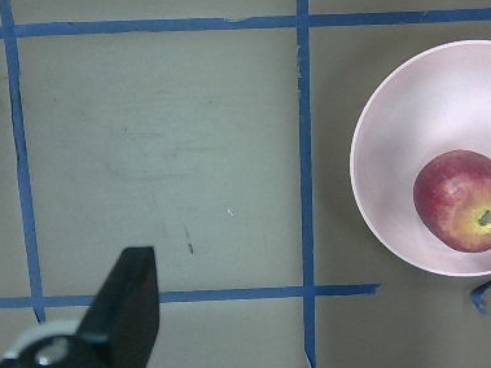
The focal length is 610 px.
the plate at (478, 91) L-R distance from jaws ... 5 inches right.
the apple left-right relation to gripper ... Right.
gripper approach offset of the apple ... 11 inches.
